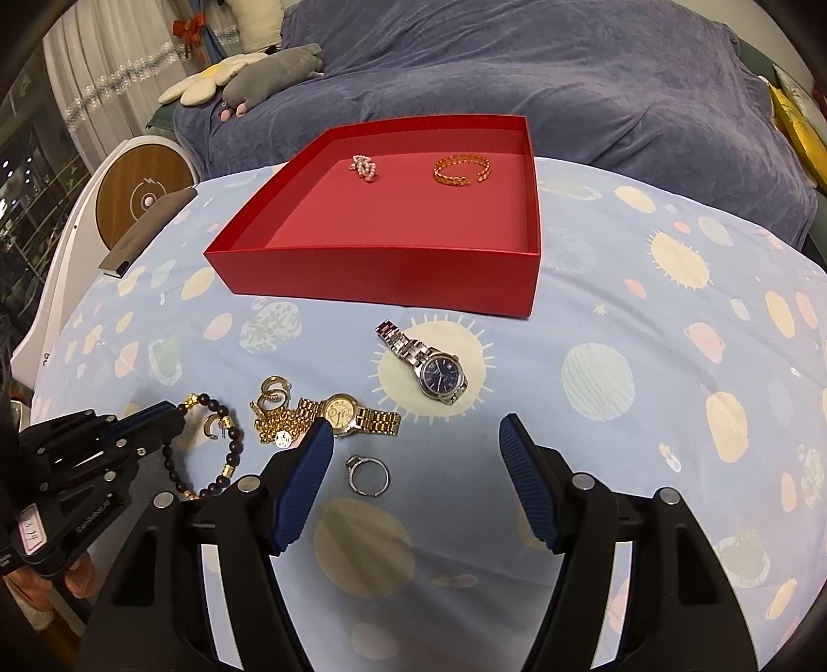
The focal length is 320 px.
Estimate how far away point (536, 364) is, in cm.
16.7
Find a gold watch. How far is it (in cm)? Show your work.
Pixel: (342, 411)
Edge pixels: (340, 437), (354, 398)
Size in pixels = sqrt((354 - 340)^2 + (437 - 398)^2) = 41 px
Physical size ≈ 2.1 cm
Depth = focal length * physical size / size in pixels = 320 * 2.1 / 41 = 16.4 cm
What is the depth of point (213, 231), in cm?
32.5
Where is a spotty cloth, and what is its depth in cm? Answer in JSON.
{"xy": [667, 357], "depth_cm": 15.1}
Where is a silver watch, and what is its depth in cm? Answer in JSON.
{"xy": [440, 374], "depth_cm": 16.2}
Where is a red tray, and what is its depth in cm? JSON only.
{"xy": [397, 262], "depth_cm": 17.0}
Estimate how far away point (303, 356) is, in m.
0.194
